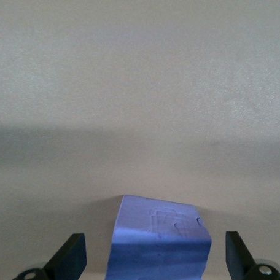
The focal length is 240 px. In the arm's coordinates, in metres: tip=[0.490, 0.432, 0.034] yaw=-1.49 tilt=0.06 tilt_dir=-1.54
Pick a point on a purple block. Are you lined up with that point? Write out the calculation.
Purple block: at (157, 246)
Spot straight below the gripper: (156, 234)
Offset right in the image ≈ 0.001 m
Offset up in the image ≈ 0.001 m
Image right, in the arm's axes = (cos(yaw), sin(yaw)) = (cos(-1.49), sin(-1.49)) = (0.081, -0.997)
Image up, in the arm's axes = (-sin(yaw), cos(yaw)) = (0.997, 0.081)
Move = offset right * image right + offset up * image up = 0.001 * (0.081, -0.997) + 0.001 * (0.997, 0.081) = (0.001, -0.001) m
Target = tip + move = (0.490, 0.432) + (0.001, -0.001) = (0.491, 0.431) m
Length of the move = sqrt(0.001^2 + (-0.001)^2) = 0.001 m
Lined up (within 0.02 m)? 0.001 < 0.02, so yes
